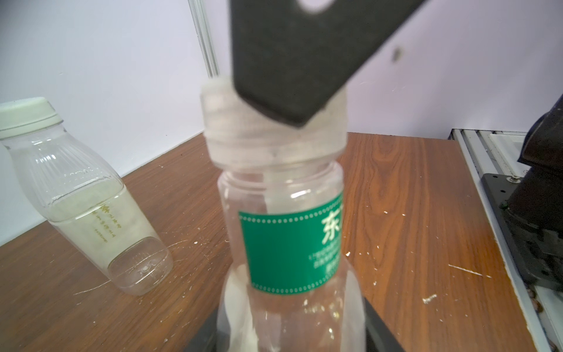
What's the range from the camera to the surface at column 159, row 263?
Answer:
9.6 inches.
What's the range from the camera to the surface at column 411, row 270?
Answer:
9.0 inches.
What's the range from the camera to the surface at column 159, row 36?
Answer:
20.6 inches.
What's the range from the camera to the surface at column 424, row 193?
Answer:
12.8 inches.
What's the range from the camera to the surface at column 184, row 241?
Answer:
11.7 inches.
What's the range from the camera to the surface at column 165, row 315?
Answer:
8.6 inches.
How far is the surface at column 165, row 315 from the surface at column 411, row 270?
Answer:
11.1 inches.
